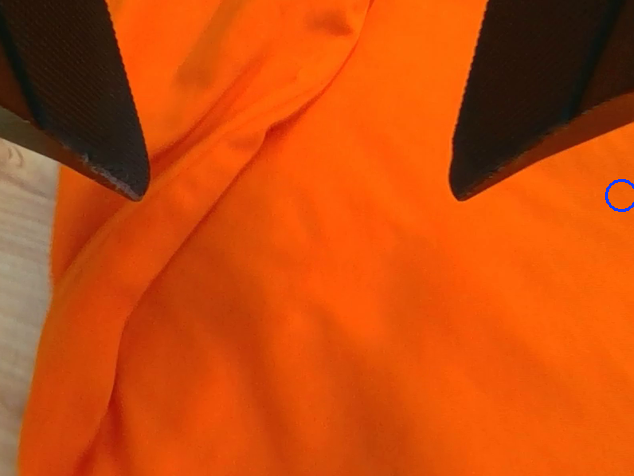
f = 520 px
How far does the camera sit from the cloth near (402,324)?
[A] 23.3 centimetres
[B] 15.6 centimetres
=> [A]
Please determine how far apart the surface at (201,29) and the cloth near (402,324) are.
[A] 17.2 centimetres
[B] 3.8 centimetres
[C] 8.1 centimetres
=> [A]
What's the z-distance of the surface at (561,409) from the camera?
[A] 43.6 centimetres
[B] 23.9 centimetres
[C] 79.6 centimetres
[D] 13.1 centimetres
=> [B]
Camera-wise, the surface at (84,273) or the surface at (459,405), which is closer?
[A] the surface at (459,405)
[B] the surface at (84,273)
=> [B]
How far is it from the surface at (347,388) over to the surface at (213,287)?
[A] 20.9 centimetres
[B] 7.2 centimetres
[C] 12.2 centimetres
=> [B]
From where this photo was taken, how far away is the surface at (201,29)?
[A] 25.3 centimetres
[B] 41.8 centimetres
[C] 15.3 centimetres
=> [A]
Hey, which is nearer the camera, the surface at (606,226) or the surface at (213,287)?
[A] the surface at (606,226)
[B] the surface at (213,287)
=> [B]
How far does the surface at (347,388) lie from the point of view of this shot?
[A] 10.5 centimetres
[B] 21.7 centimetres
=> [B]
